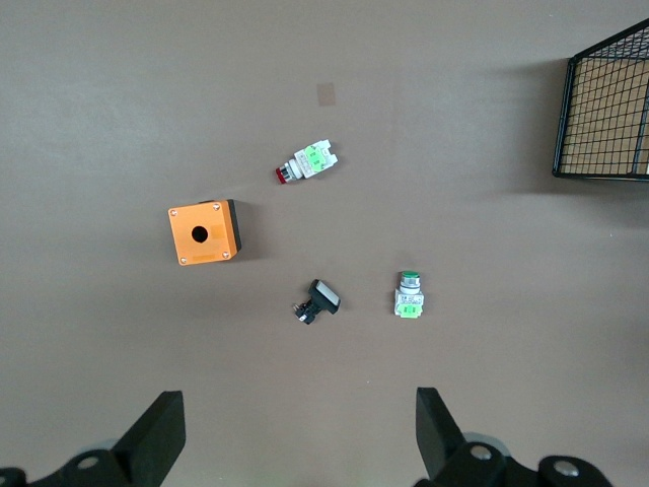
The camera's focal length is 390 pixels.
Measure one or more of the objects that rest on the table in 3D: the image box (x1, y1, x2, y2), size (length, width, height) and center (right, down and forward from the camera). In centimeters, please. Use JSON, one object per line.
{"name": "orange box", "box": [168, 200, 241, 266], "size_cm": [8.0, 7.7, 6.2], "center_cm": [-15.9, -1.9, 54.7]}

